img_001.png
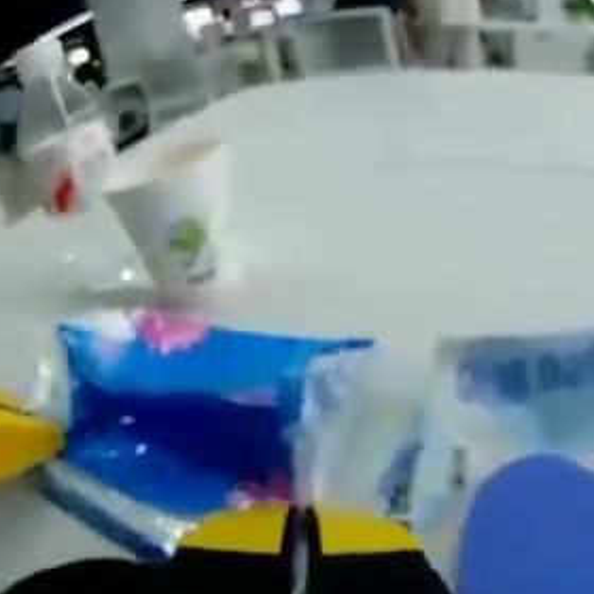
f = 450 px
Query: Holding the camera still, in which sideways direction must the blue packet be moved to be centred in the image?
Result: Right.
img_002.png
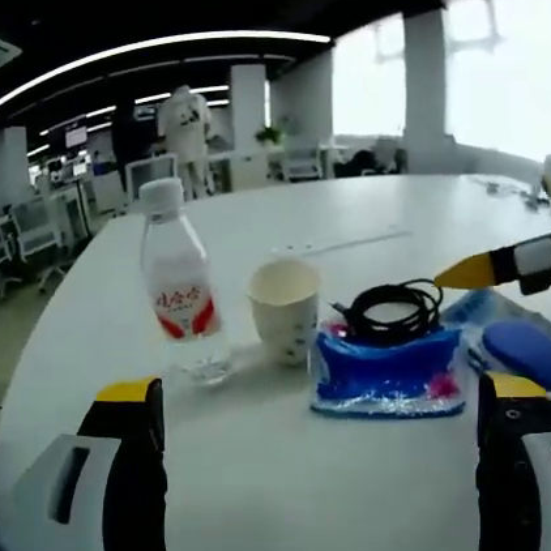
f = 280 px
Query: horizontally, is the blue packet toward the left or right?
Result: Right.
